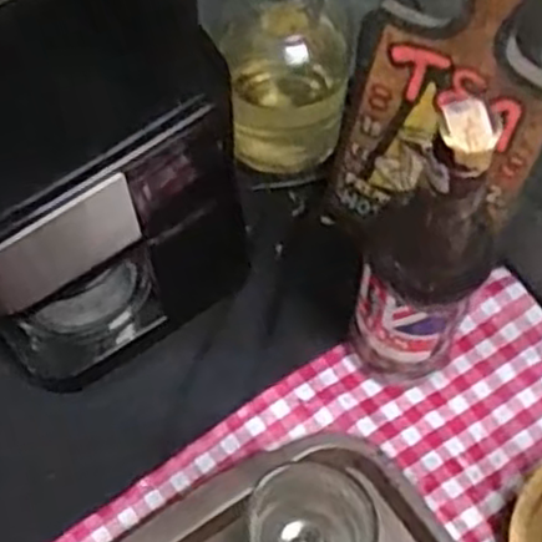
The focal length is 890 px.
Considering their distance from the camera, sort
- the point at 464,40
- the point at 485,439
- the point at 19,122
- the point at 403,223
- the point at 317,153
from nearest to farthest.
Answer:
the point at 19,122 < the point at 403,223 < the point at 464,40 < the point at 485,439 < the point at 317,153

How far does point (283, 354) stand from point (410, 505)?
147 mm

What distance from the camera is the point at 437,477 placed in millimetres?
636

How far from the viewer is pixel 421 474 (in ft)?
2.088

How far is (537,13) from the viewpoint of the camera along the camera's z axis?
55.0 centimetres

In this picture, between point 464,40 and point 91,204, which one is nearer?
point 91,204

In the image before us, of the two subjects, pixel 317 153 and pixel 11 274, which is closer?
pixel 11 274

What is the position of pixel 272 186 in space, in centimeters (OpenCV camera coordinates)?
(0.1, -6.9, 73.0)

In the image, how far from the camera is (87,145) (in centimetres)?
45.9

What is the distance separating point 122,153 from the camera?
46.5 centimetres

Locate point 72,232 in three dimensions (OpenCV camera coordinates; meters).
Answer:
(-0.107, -0.021, 0.482)

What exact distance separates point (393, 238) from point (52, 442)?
0.313 meters

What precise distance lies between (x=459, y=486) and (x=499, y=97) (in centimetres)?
26.9

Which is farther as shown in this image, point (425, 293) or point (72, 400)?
point (72, 400)

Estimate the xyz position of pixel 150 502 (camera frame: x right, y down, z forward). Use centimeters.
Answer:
(-8.7, 16.7, 63.4)

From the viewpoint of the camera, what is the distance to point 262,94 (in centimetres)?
70.4

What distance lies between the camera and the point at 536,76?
1.816ft

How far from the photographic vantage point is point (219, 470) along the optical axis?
2.094 ft

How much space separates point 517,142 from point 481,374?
18.3 centimetres

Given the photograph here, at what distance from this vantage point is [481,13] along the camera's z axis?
552 mm

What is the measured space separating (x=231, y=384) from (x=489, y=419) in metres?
0.194

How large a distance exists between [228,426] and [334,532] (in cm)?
12.1

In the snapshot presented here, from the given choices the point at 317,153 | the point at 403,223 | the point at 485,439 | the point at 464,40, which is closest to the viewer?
the point at 403,223
